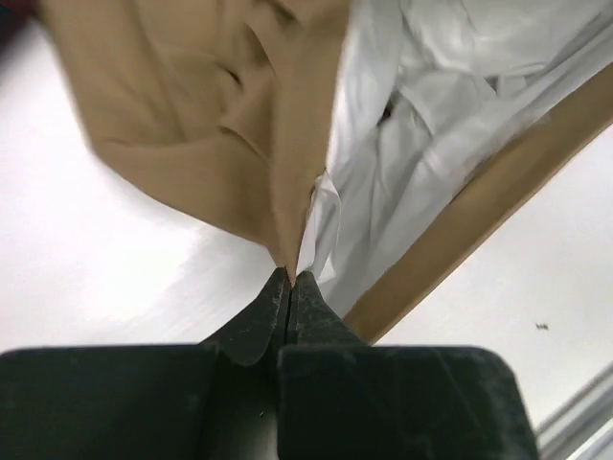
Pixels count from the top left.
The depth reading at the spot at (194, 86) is 264 mm.
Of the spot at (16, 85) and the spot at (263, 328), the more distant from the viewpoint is the spot at (16, 85).
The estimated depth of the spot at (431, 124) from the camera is 259 mm.
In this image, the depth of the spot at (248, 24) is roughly 251 mm.
